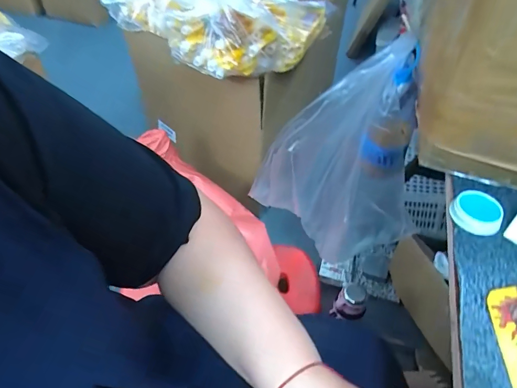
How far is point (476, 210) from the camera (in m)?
0.46
